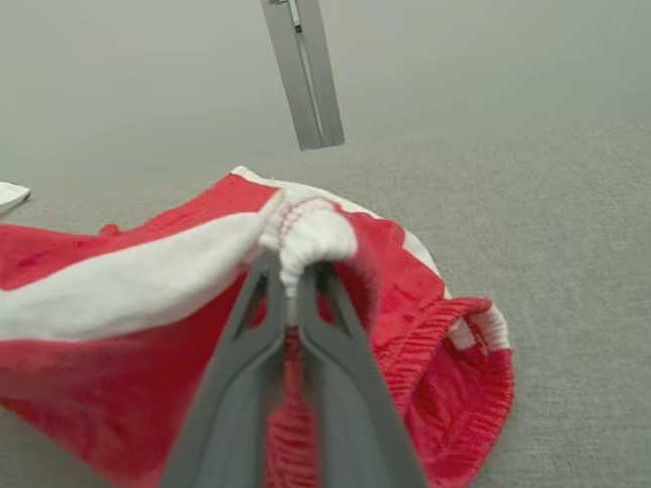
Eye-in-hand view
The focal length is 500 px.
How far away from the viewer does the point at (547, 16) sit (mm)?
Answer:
661 millimeters
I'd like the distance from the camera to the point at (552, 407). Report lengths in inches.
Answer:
8.5 inches
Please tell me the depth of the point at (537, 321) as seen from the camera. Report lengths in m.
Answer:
0.250 meters
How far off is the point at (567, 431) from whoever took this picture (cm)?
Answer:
20.7 centimeters
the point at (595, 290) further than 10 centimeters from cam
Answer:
yes
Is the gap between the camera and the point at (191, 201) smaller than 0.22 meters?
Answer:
no
